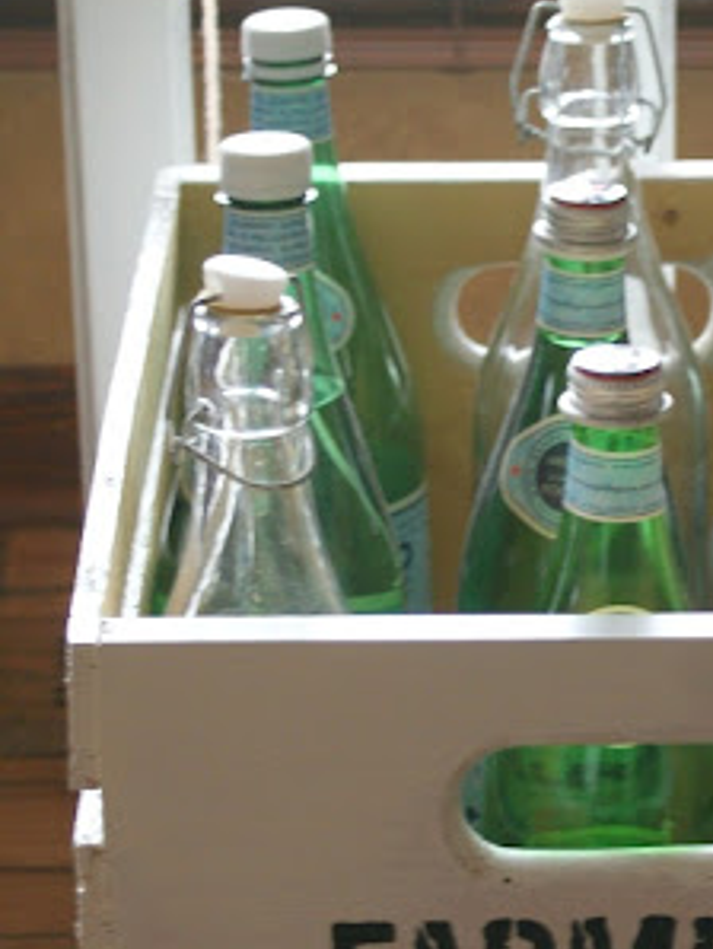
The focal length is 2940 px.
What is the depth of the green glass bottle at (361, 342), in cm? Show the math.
Edges: (273, 5), (411, 610)
Physical span: about 23.7 cm
Span in the image = sqrt((411 - 273)^2 + (610 - 5)^2) = 621 px
Depth = focal length * physical span / span in the image = 2940 * 23.7 / 621 = 112.2 cm
